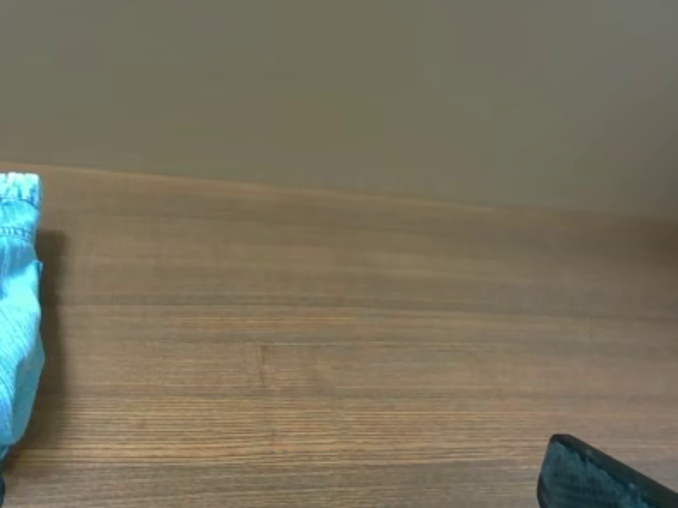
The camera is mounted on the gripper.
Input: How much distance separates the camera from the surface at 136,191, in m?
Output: 0.546 metres
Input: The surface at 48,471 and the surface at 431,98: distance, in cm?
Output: 51.8 centimetres
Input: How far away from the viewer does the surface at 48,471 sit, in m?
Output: 0.265 metres
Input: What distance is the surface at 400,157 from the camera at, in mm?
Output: 655 millimetres
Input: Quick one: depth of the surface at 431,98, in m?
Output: 0.626 metres
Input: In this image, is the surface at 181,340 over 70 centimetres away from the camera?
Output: no
